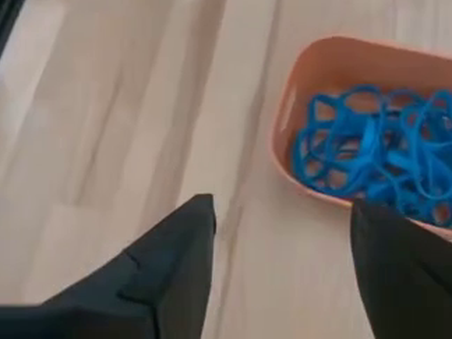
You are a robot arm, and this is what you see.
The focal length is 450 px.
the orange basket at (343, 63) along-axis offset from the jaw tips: 211 millimeters
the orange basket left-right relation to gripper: Right
